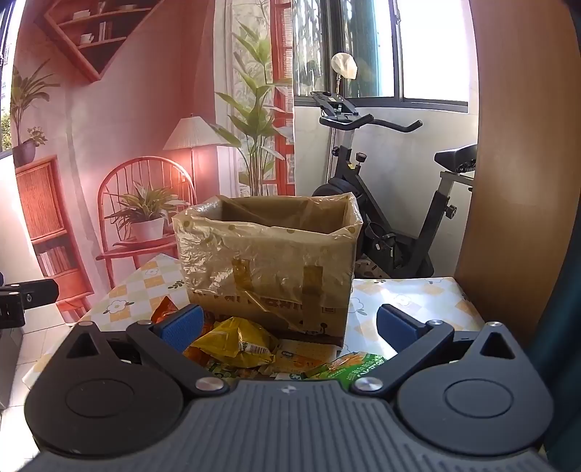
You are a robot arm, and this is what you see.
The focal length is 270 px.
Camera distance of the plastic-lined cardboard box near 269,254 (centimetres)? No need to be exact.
40 centimetres
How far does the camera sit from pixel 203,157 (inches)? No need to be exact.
40 inches
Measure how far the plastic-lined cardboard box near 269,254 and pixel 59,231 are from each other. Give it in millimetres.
911 millimetres
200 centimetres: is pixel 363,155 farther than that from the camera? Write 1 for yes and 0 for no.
0
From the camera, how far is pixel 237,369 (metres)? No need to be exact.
0.39 metres
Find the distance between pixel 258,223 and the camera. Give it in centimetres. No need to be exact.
59 centimetres
